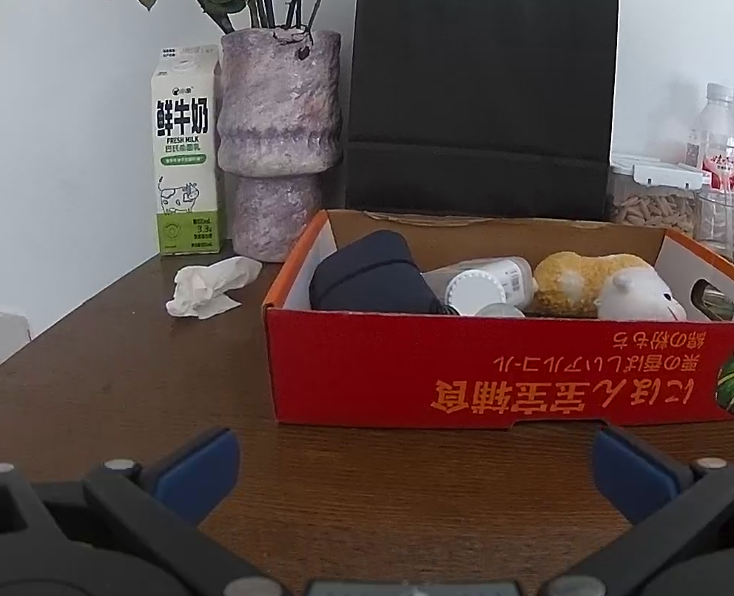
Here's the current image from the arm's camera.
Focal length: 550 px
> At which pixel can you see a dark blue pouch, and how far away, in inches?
[367, 273], 13.2 inches
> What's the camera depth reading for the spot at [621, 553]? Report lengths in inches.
It's about 2.6 inches away.
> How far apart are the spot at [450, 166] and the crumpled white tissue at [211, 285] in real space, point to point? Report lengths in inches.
The distance is about 9.8 inches.
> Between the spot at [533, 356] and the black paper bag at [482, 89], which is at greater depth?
The black paper bag at [482, 89], by depth.
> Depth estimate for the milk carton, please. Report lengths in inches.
About 22.4 inches from the camera.
